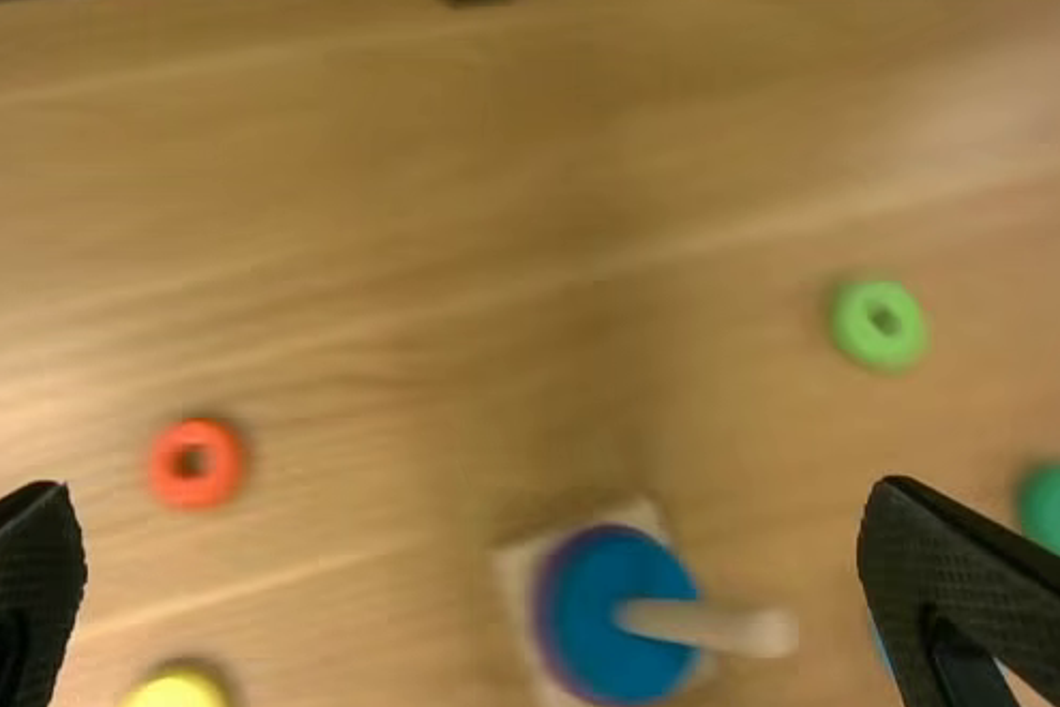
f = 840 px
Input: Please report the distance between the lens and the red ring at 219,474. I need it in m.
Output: As far as I can tell, the red ring at 219,474 is 0.384 meters from the camera.
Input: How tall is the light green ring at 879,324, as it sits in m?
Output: As it sits, the light green ring at 879,324 is 0.021 meters tall.
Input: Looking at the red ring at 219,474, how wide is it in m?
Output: The physical width of the red ring at 219,474 comes out to 0.041 meters.
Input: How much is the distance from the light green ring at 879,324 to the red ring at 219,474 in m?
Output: The segment joining the light green ring at 879,324 and the red ring at 219,474 has a length of 0.367 meters.
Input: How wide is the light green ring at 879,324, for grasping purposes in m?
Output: To fit around the light green ring at 879,324, the fingers should spread 0.055 meters.
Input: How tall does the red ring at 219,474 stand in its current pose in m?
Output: In this pose, the height of the red ring at 219,474 is 0.019 meters.
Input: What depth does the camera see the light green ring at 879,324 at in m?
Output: The z-distance from the camera to the light green ring at 879,324 is 0.477 meters.
